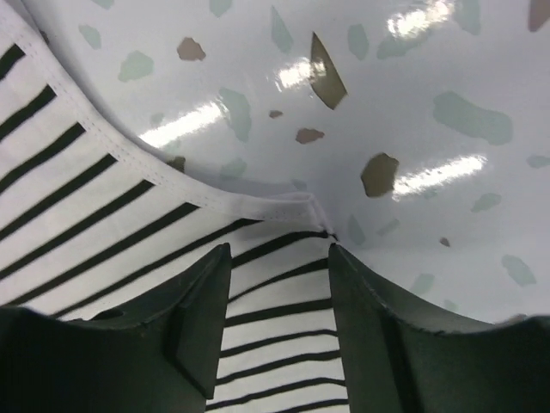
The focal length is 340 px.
Which way is the striped cloth @ column 101, row 223 from the gripper, left or right? Tell me briefly.

Left, as far as I can tell.

What is the depth gap between the gripper fingertips and the striped cloth @ column 101, row 223, along the approach direction only? Tell me briefly.

I'd say 24 millimetres.

